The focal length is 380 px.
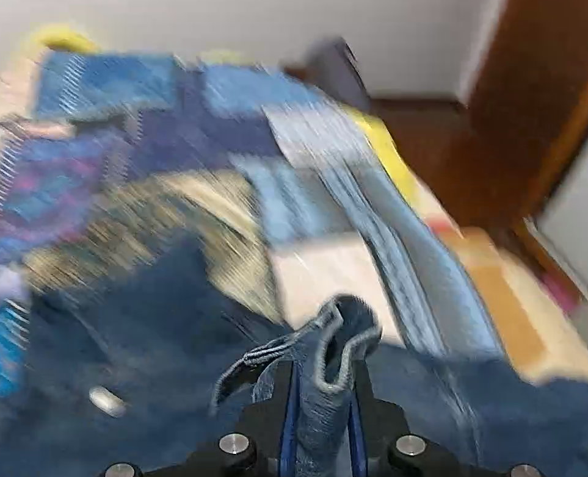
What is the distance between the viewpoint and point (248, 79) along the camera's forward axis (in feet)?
2.028

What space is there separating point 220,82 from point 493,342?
566 millimetres

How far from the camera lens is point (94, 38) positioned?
1.094 metres

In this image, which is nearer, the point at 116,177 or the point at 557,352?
the point at 557,352

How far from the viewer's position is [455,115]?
2.036m

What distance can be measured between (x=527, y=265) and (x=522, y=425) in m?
1.203

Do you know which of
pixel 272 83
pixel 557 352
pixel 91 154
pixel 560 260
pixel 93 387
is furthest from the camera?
pixel 560 260

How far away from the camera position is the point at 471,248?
0.386 meters

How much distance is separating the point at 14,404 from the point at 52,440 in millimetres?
56

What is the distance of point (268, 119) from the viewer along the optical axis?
1.714 feet

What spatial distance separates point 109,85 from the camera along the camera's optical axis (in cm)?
54.9

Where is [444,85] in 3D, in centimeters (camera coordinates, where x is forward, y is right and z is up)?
(201.9, 88.7, 95.2)

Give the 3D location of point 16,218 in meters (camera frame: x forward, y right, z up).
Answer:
(0.370, -0.342, 0.035)

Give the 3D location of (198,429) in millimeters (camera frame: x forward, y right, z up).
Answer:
(231, -69, -130)

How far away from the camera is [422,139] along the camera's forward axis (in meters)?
1.735

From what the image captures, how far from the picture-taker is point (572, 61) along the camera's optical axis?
127.8cm

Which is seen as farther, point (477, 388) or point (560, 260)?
point (560, 260)

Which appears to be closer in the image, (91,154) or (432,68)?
(91,154)

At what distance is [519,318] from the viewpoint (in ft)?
1.003

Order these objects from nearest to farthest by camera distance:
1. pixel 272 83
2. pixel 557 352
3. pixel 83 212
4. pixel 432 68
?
pixel 557 352
pixel 83 212
pixel 272 83
pixel 432 68

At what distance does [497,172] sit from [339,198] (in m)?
1.613

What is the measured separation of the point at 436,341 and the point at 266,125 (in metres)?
0.362

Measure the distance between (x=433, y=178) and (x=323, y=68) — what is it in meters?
0.654
